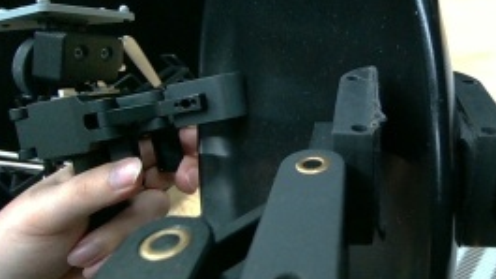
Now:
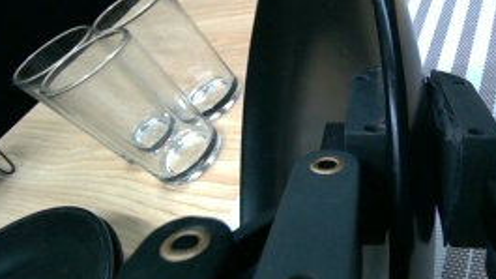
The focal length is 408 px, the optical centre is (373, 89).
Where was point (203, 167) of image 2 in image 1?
hidden
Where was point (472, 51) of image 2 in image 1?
out of view
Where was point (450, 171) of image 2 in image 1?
on the gripper
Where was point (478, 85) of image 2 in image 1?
out of view
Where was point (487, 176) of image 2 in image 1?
on the gripper
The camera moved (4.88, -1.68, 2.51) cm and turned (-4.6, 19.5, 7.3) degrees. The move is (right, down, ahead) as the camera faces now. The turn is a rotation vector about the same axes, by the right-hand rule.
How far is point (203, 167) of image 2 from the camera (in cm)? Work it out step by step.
Same point in image 1: hidden, so can't triangulate
Estimated depth ≈ 31.0 cm
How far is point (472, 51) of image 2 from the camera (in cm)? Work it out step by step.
Same point in image 1: out of view, so can't triangulate
Estimated depth ≈ 29.2 cm
